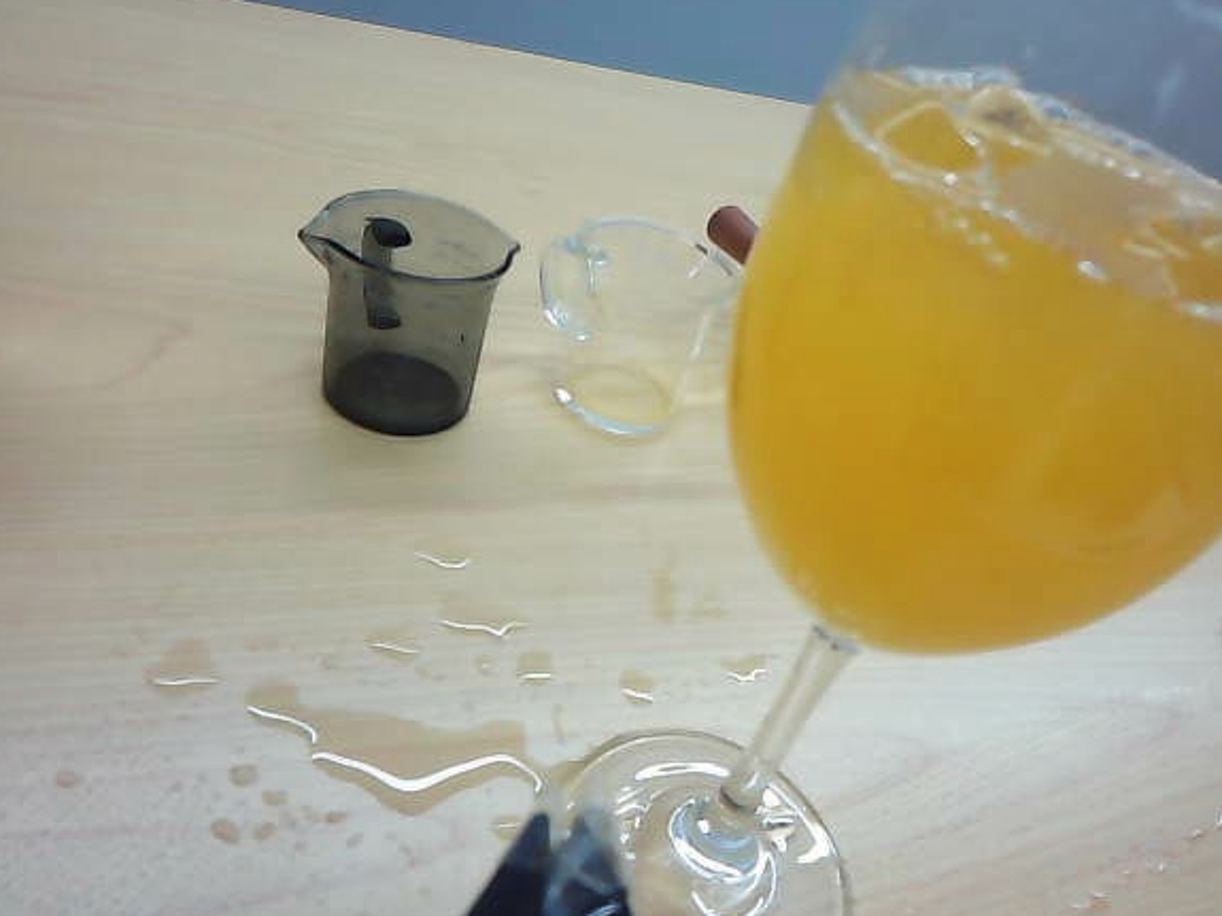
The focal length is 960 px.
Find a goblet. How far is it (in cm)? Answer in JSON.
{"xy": [997, 362], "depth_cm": 10.4}
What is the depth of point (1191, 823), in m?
0.286
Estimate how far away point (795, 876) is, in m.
0.234
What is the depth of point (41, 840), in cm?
19.3
